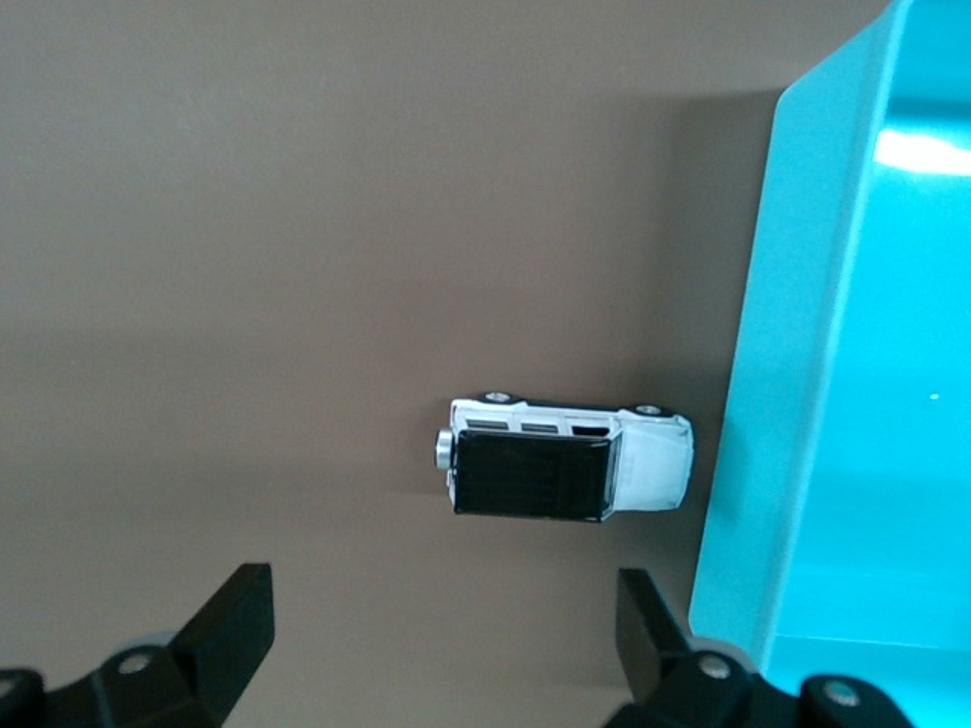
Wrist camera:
How far is the turquoise bin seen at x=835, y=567 from where the fingertips are? A rough figure will do.
The Euclidean distance from the gripper fingertips to the turquoise bin is 28 centimeters.
